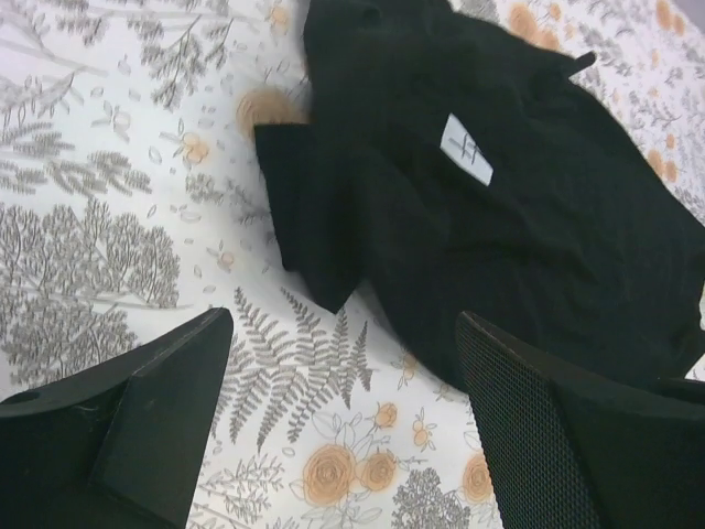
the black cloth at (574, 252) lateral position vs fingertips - right: 21.6 cm
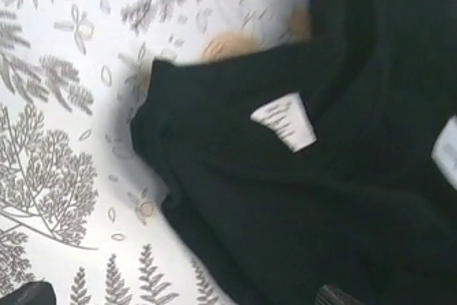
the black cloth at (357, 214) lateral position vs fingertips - right: 10.3 cm
